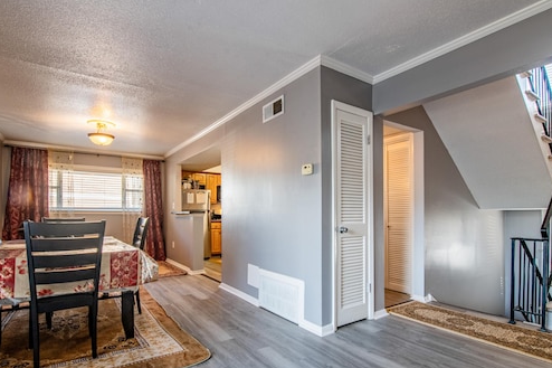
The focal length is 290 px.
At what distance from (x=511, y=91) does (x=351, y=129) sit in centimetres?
176

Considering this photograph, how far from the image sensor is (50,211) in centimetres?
551

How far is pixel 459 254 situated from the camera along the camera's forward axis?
4.46m

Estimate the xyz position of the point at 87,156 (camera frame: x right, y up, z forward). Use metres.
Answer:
(-4.11, 0.60, 6.05)

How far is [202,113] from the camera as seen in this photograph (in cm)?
412

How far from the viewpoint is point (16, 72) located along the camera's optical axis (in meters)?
2.77

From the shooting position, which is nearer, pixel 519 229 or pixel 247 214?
pixel 247 214

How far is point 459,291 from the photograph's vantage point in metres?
4.41

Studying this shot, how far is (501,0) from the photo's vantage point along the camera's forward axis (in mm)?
2123

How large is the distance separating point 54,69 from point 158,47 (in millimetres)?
1203

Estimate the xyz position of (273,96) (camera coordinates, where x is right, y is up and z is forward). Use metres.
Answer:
(-0.05, 0.98, 3.37)

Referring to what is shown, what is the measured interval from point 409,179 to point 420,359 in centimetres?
243

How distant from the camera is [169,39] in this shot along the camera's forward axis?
238 centimetres

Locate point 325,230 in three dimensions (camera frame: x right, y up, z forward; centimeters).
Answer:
(45, -44, 271)

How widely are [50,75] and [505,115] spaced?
4914mm

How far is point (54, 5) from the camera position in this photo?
75.6 inches

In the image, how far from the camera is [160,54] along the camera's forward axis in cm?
259

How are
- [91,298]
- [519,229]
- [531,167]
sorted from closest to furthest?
1. [91,298]
2. [531,167]
3. [519,229]

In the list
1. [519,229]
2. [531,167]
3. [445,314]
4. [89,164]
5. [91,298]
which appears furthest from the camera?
[89,164]

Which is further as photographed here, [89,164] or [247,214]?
[89,164]

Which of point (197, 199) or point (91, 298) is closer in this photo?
point (91, 298)

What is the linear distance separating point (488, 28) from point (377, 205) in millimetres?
1700

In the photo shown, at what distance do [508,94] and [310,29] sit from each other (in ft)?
7.88
